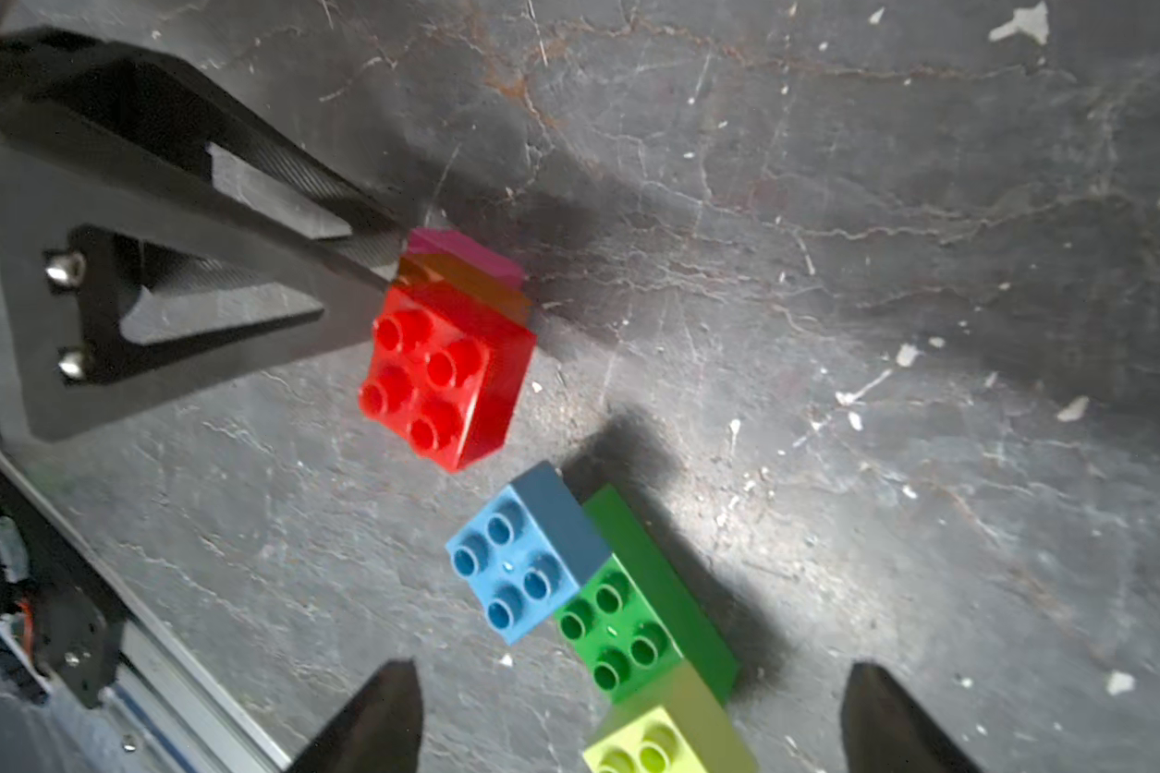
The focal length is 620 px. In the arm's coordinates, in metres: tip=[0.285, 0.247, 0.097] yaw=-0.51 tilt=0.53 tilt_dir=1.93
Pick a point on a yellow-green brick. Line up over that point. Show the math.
Yellow-green brick: at (669, 760)
Spot straight below the gripper: (772, 493)
Gap right in the picture ≈ -0.014 m
Gap up in the picture ≈ -0.053 m
Picture right, in the arm's axes = (cos(yaw), sin(yaw)) = (cos(-0.51), sin(-0.51)) = (0.873, -0.488)
Picture up, in the arm's axes = (-sin(yaw), cos(yaw)) = (0.488, 0.873)
Move = gap right × picture right + gap up × picture up = -0.014 × (0.873, -0.488) + (-0.053) × (0.488, 0.873) = (-0.038, -0.039) m
New position = tip + move = (0.285, 0.247) + (-0.038, -0.039) = (0.247, 0.208) m
Length of the move = √((-0.038)² + (-0.039)²) = 0.054 m
Lined up before the move (within 0.02 m)? 0.054 ≥ 0.02, so no
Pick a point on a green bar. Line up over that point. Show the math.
Green bar: at (632, 625)
Spot straight below the gripper: (772, 493)
Gap right in the picture ≈ -0.035 m
Gap up in the picture ≈ -0.037 m
Picture right, in the arm's axes = (cos(yaw), sin(yaw)) = (cos(-0.51), sin(-0.51)) = (0.873, -0.488)
Picture up, in the arm's axes = (-sin(yaw), cos(yaw)) = (0.488, 0.873)
Move = gap right × picture right + gap up × picture up = -0.035 × (0.873, -0.488) + (-0.037) × (0.488, 0.873) = (-0.049, -0.015) m
New position = tip + move = (0.285, 0.247) + (-0.049, -0.015) = (0.236, 0.232) m
Length of the move = √((-0.049)² + (-0.015)²) = 0.051 m
Lined up before the move (within 0.02 m)? 0.051 ≥ 0.02, so no
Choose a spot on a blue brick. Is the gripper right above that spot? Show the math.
Blue brick: at (528, 552)
Spot straight below the gripper: (772, 493)
Gap right in the picture ≈ -0.056 m
Gap up in the picture ≈ -0.011 m
Picture right, in the arm's axes = (cos(yaw), sin(yaw)) = (cos(-0.51), sin(-0.51)) = (0.873, -0.488)
Picture up, in the arm's axes = (-sin(yaw), cos(yaw)) = (0.488, 0.873)
Move = gap right × picture right + gap up × picture up = -0.056 × (0.873, -0.488) + (-0.011) × (0.488, 0.873) = (-0.054, 0.018) m
New position = tip + move = (0.285, 0.247) + (-0.054, 0.018) = (0.231, 0.265) m
Length of the move = √((-0.054)² + 0.018²) = 0.057 m
Lined up (within 0.02 m)? 0.057 ≥ 0.02, so no
